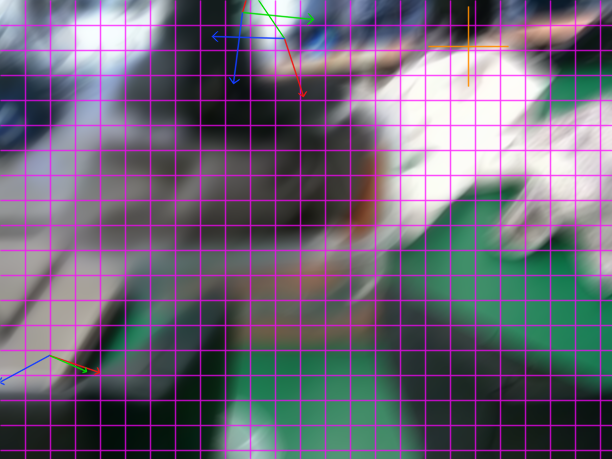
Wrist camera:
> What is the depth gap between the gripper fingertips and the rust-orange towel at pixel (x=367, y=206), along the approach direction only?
192mm
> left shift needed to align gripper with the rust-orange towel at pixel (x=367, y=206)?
no
